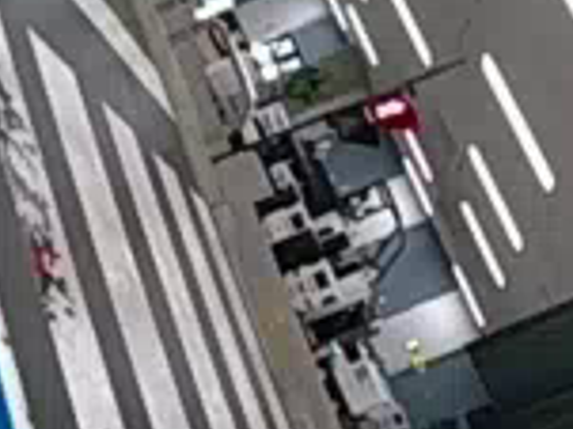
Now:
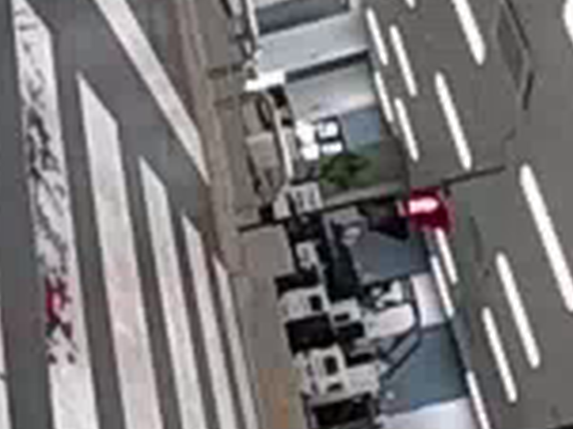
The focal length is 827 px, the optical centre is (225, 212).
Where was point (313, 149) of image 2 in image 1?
[272, 70]
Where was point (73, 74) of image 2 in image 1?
[23, 28]
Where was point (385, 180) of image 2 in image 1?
[347, 90]
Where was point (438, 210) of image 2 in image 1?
[405, 111]
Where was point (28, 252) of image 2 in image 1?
[10, 215]
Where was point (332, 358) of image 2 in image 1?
[321, 273]
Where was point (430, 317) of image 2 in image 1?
[411, 217]
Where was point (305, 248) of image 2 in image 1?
[279, 169]
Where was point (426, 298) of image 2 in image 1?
[405, 199]
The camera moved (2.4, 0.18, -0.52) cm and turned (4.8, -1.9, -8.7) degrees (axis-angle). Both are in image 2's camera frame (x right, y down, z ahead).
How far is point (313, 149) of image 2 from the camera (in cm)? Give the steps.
Match in image 1: (272, 70)
Lens distortion: small
Corrected for the turn = (272, 70) rotated by (-4.8, 1.9, 8.7) degrees = (314, 151)
Disparity in y = 151 - 149 = 2 px, too small to triangulate
Estimated depth ≈ 687.7 cm
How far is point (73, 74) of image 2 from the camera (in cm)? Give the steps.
Match in image 1: (23, 28)
Lens distortion: small
Corrected for the turn = (23, 28) rotated by (-4.8, 1.9, 8.7) degrees = (79, 75)
Disparity in x = 79 - 73 = 6 px, too small to triangulate
Estimated depth ≈ 400.7 cm
